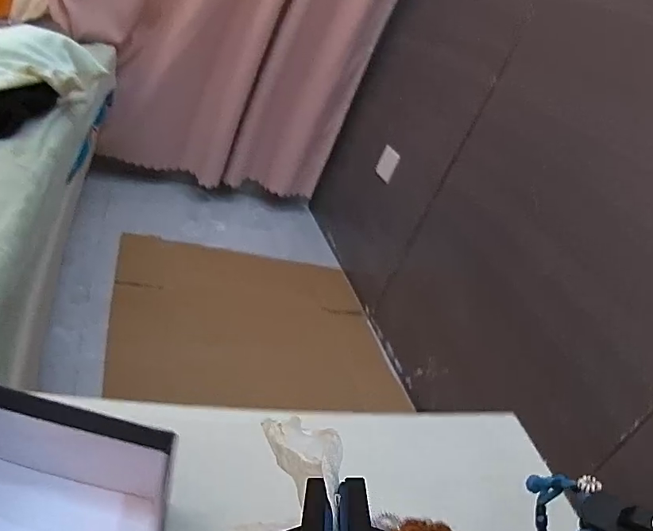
Which one's nearer, pixel (245, 341) or pixel (291, 309)? Tell me briefly.
Going with pixel (245, 341).
Find the distance between pixel (330, 219) and the camera. Answer in a sentence.
It's about 167 centimeters away.
Measure how far pixel (253, 208) and pixel (330, 219) are from each other. Tell me briefly.
Looks like 27 centimeters.
